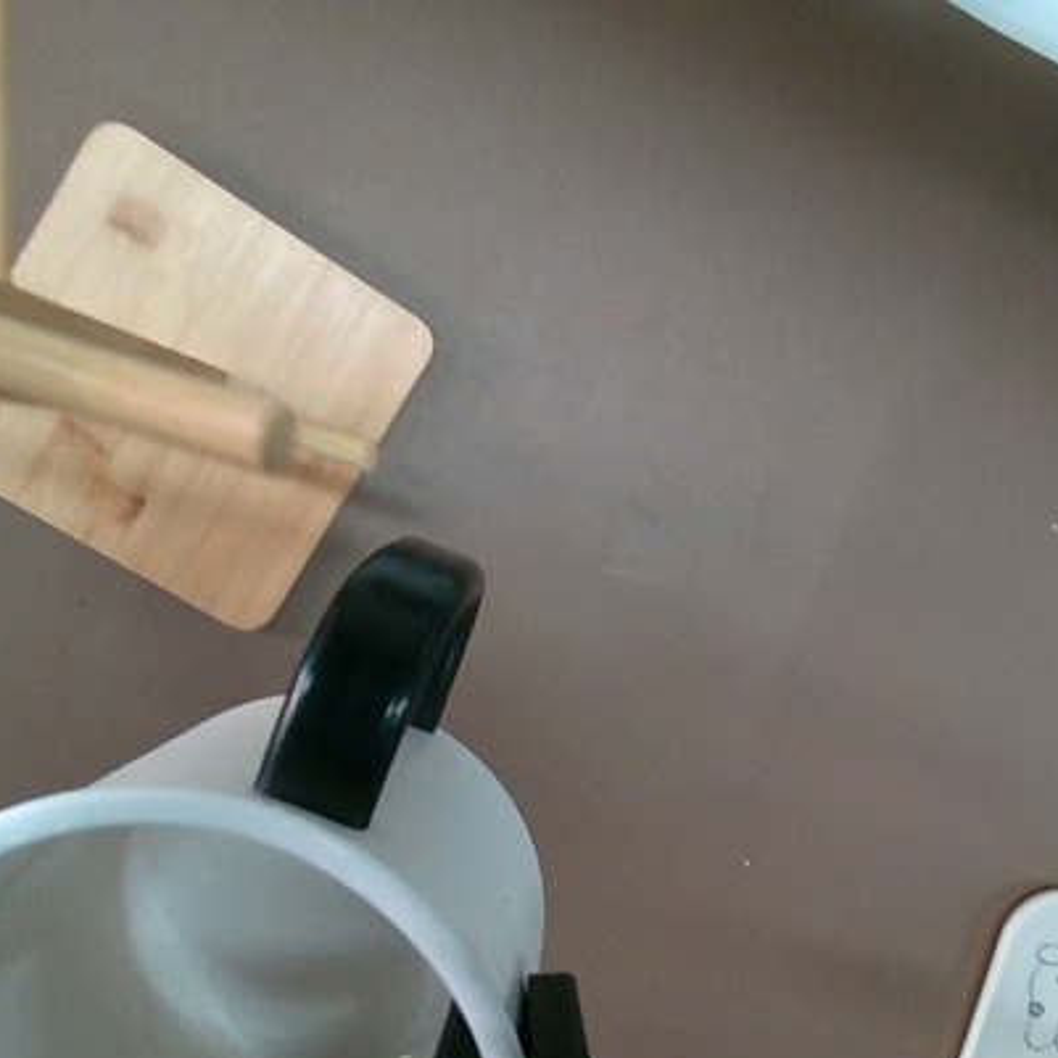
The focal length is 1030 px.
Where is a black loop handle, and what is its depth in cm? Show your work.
Pixel: (389, 645)
Opposite edges: (321, 813), (428, 544)
Apparent span = √((428 − 321)² + (813 − 544)²) = 289 px
Real span ≈ 3.9 cm
Depth = focal length × real span ÷ apparent span = 1030 × 3.9 ÷ 289 = 13.9 cm
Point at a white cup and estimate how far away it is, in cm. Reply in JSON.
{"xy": [133, 956], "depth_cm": 19.9}
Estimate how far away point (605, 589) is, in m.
0.487
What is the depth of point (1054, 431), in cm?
50.6
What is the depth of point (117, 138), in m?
0.418
